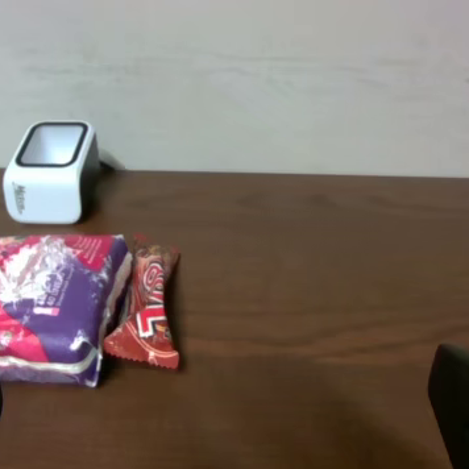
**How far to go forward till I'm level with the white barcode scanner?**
0.377 meters

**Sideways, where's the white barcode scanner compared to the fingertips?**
0.167 meters left

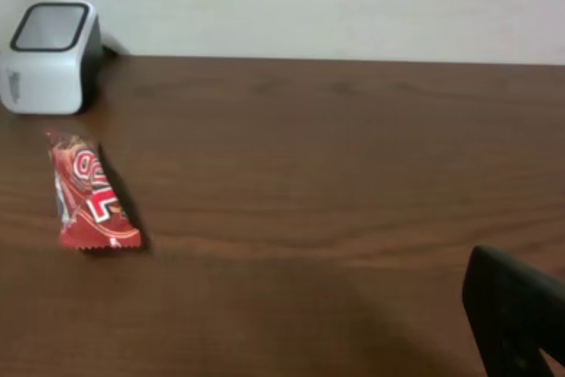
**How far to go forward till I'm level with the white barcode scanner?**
0.372 meters

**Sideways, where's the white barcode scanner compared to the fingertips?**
0.166 meters left

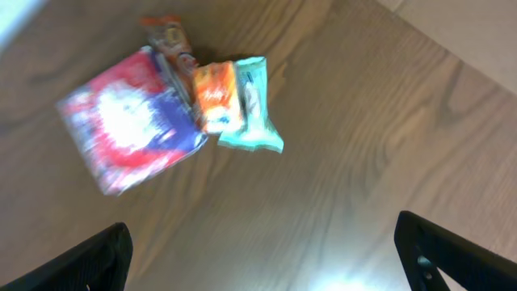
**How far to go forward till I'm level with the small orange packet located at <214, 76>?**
0.234 meters

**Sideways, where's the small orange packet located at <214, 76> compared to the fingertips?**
0.049 meters left

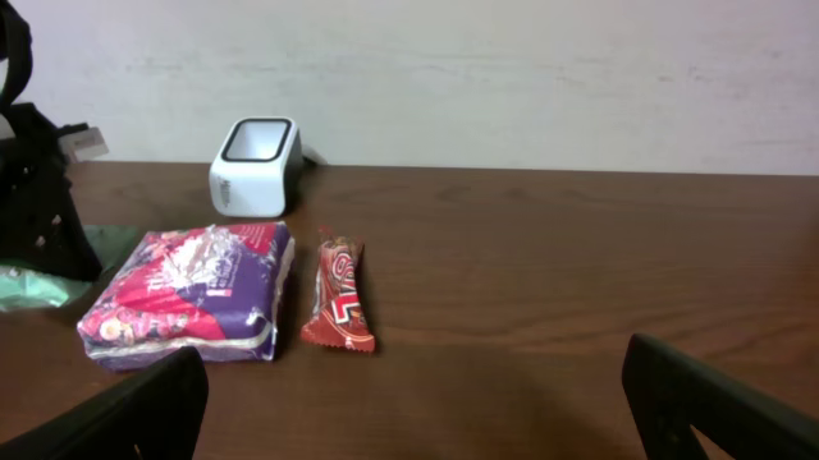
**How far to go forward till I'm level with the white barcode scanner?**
0.377 meters

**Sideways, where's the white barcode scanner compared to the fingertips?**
0.167 meters left

